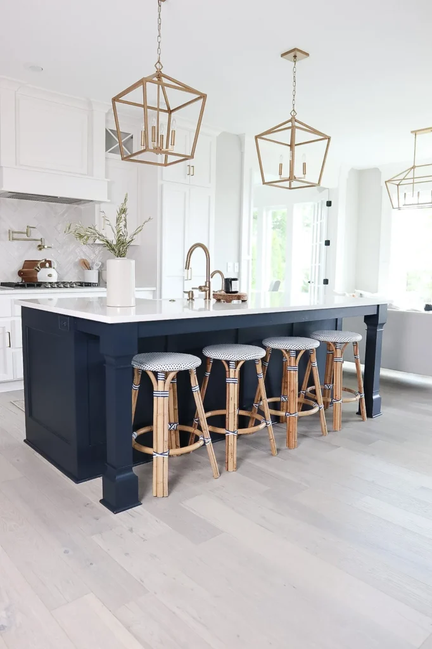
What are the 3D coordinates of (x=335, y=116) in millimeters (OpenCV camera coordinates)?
(1248, -2168, 5203)

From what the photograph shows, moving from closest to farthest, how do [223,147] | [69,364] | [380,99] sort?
1. [69,364]
2. [380,99]
3. [223,147]

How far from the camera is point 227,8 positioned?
3.05 meters

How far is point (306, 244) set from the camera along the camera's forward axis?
8.07 meters

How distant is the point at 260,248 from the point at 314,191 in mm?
1645

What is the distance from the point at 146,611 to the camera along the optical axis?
1557mm

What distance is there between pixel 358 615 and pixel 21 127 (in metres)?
4.43

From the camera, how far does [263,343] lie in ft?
10.3

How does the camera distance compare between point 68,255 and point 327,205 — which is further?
point 327,205

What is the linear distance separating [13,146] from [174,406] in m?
2.96

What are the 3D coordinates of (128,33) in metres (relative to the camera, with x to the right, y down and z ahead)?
(-0.59, -1.97, 3.38)

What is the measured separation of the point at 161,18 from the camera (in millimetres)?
3193

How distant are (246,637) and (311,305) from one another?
1.99 metres

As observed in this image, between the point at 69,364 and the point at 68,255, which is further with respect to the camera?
the point at 68,255

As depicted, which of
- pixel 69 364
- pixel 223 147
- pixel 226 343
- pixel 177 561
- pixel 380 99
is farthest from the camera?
pixel 223 147

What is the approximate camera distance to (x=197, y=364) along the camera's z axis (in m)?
2.46

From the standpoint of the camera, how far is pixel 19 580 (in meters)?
1.71

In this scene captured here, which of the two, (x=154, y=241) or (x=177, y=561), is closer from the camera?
(x=177, y=561)

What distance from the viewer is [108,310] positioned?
233 centimetres

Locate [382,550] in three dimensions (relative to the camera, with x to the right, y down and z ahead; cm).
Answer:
(65, 88, 194)

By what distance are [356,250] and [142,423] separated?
19.8ft

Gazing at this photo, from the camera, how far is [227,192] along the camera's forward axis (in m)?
6.00

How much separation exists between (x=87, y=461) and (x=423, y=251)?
6309 millimetres
